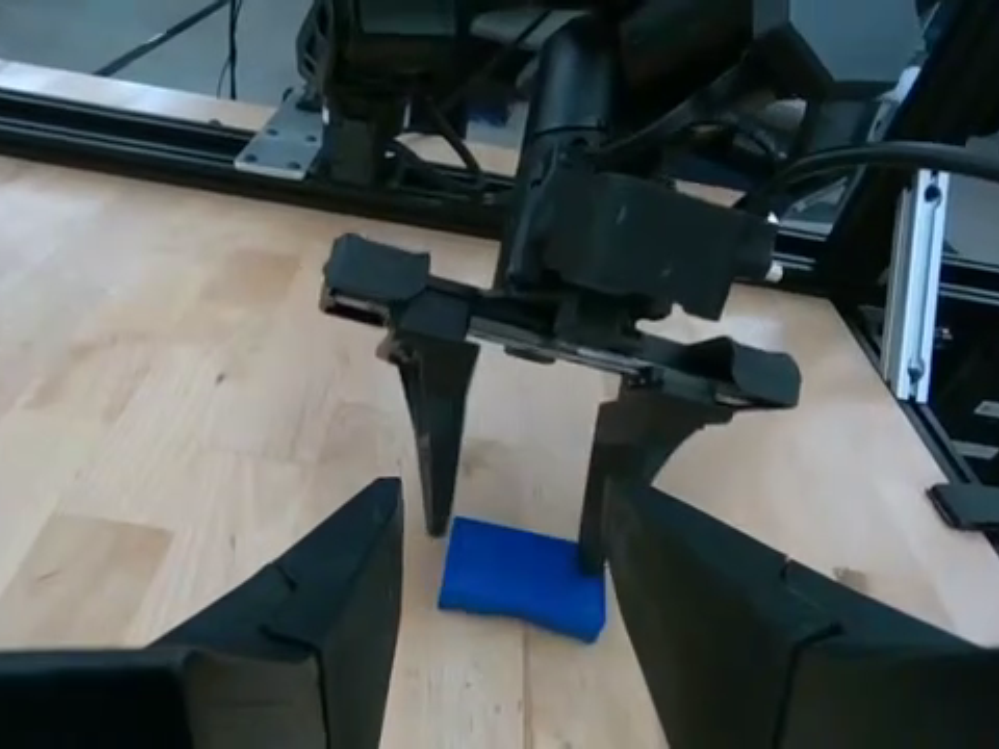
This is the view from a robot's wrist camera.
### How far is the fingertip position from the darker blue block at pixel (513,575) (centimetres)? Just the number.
15.8

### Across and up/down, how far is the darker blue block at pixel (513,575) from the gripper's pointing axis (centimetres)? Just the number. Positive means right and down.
[1.8, 10.1]

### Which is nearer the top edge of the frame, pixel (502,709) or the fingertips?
the fingertips

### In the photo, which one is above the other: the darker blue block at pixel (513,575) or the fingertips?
the fingertips

